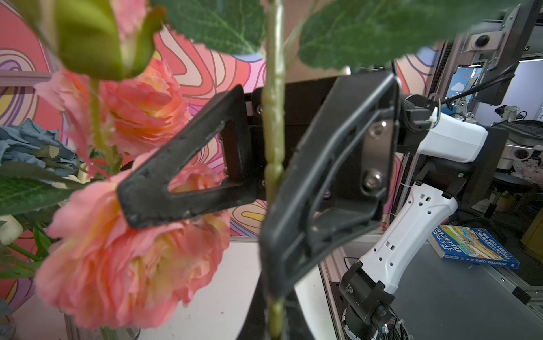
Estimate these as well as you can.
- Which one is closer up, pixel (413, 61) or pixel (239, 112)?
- Pixel (239, 112)
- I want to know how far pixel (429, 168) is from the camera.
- Around 36.1 centimetres
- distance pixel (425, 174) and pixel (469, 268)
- Around 45.4 centimetres
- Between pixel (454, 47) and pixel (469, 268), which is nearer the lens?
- Pixel (454, 47)
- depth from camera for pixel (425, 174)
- Around 36.3 centimetres
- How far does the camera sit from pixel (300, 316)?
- Around 6.5 centimetres
